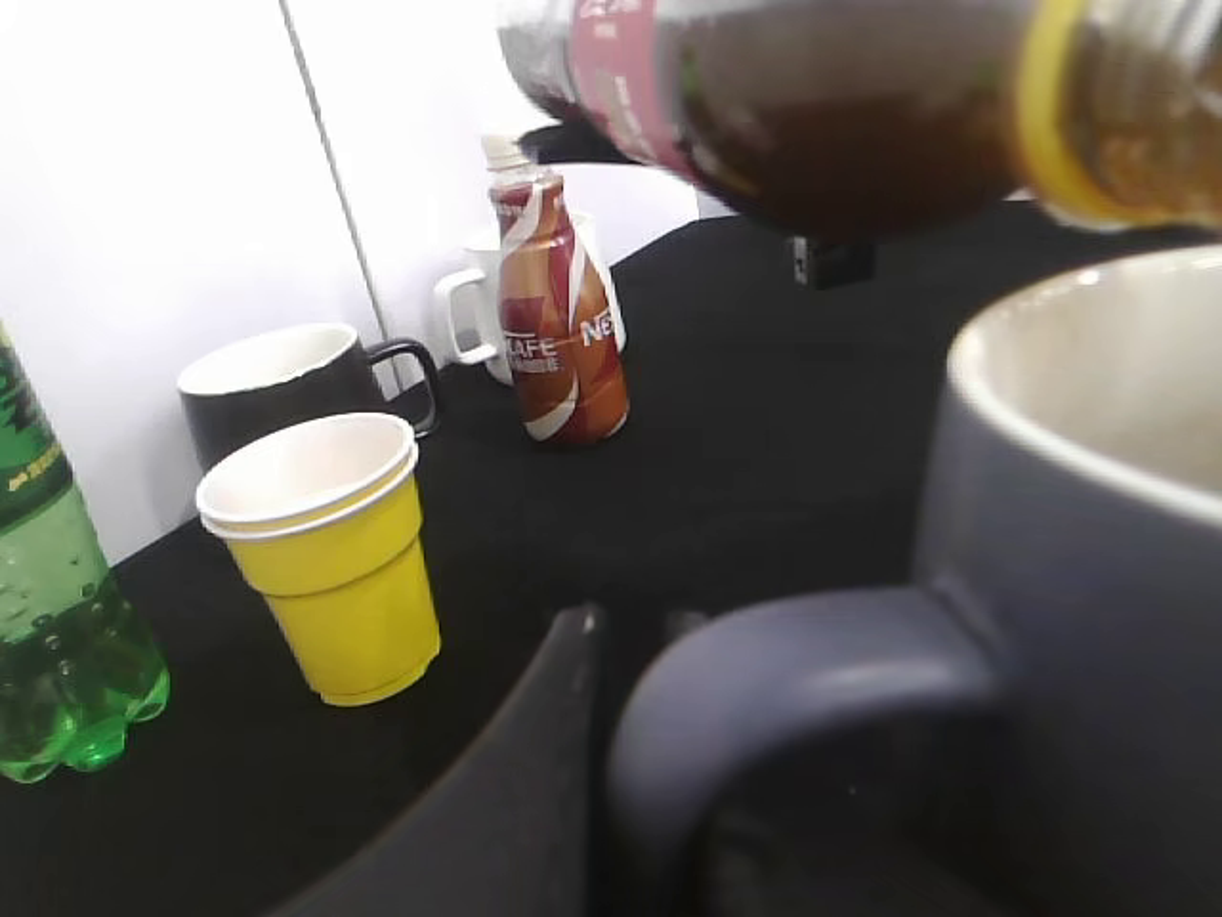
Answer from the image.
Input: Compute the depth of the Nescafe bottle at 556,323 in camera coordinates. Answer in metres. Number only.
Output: 0.457
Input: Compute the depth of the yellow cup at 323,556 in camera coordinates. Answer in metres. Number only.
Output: 0.297
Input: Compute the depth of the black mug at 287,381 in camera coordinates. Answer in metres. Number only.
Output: 0.404
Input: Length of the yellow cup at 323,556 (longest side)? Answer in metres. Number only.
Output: 0.101
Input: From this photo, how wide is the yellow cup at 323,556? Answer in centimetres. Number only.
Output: 5.8
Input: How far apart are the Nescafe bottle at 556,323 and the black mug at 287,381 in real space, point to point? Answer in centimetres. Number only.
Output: 12.8
